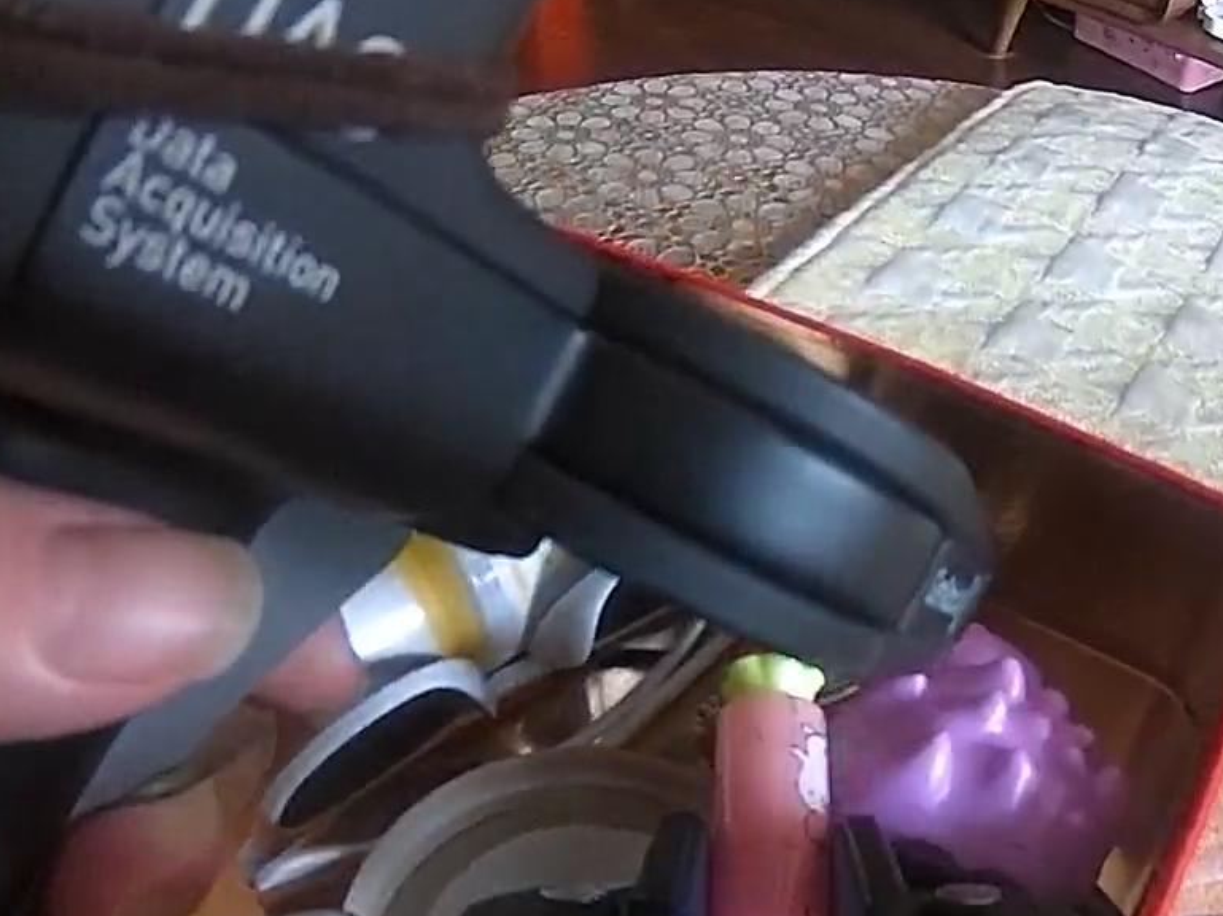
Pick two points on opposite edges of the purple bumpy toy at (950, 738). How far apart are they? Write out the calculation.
Actual size ≈ 4.7 cm
Endpoints: (853, 695), (1120, 814)
Size in the image = sqrt((1120 - 853)^2 + (814 - 695)^2) = 292 px
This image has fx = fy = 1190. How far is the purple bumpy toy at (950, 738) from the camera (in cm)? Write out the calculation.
Depth = focal length * actual size / size in the image = 1190 * 4.7 / 292 = 19.2 cm
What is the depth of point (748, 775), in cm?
13.6
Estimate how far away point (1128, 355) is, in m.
0.34
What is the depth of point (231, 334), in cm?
6.1
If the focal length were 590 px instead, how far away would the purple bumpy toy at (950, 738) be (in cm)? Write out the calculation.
Depth = focal length * actual size / size in the image = 590 * 4.7 / 292 = 9.5 cm
